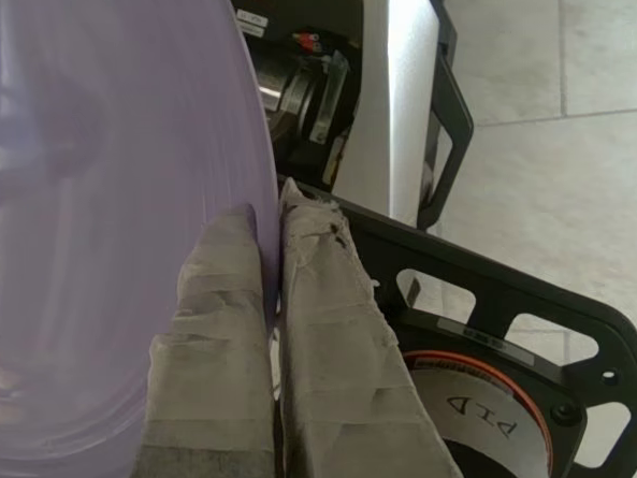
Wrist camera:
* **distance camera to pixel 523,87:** 1033 millimeters
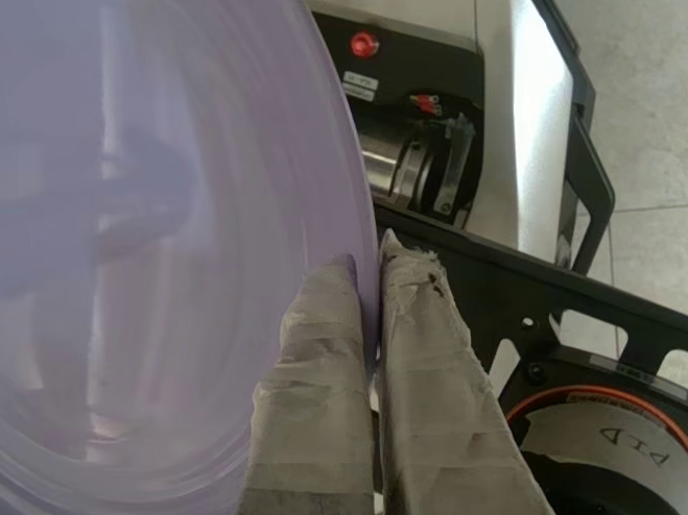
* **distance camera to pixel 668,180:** 877 millimeters
